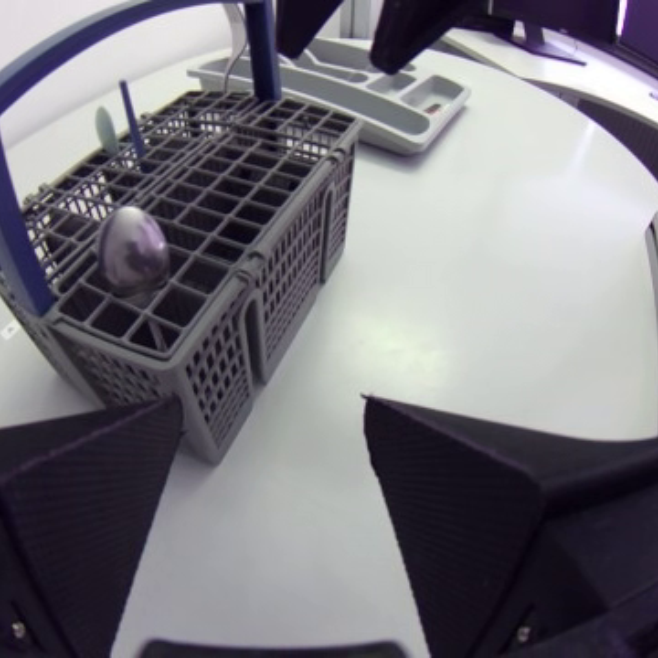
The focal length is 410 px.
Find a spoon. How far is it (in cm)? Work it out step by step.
Pixel: (134, 247)
Edge pixels: (120, 206), (143, 291)
Size in the image = sqrt((143 - 120)**2 + (291 - 206)**2) = 88 px
Real size ~ 3.4 cm
Distance = focal length * real size / size in the image = 410 * 3.4 / 88 = 15.8 cm
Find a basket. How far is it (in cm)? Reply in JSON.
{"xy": [198, 238], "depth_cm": 18.1}
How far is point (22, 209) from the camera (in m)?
0.202
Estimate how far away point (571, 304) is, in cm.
29.8
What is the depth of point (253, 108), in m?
0.267
